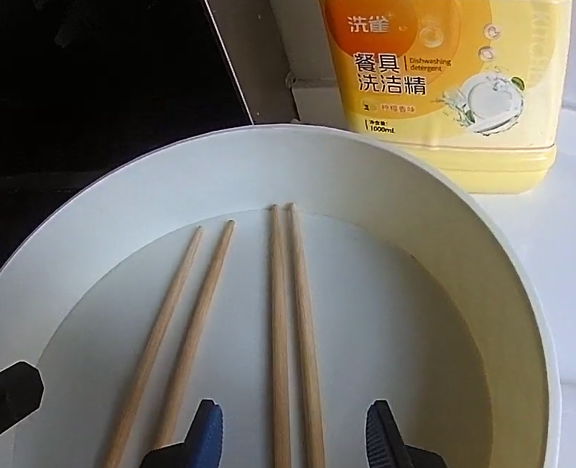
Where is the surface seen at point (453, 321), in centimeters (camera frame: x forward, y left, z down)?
(19.5, -7.8, 3.9)

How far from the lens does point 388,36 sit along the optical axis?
20.8cm

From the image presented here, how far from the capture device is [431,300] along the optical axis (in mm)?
206

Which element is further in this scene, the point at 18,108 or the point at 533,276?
the point at 18,108

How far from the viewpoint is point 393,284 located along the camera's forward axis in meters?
0.218

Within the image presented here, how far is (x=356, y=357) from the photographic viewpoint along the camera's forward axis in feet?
0.642

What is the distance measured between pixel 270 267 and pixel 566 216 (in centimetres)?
19.3

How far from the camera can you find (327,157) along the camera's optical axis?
0.757 ft

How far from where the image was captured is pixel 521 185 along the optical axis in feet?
0.846

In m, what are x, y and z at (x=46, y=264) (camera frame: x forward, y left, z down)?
(0.246, 0.150, 0.013)

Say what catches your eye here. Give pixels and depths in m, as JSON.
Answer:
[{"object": "yellow dish-soap bottle", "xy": [442, 18], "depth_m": 0.191}, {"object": "round white basin", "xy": [528, 313], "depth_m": 0.134}]

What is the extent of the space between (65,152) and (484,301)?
1.282 feet

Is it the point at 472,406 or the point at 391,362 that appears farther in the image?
the point at 391,362

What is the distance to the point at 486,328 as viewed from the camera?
0.172 metres

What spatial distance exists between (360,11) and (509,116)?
9.9cm

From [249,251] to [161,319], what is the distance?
0.064 metres

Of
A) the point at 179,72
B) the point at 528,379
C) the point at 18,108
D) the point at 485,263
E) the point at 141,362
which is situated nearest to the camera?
the point at 528,379

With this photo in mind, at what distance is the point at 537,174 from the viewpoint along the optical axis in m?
0.249
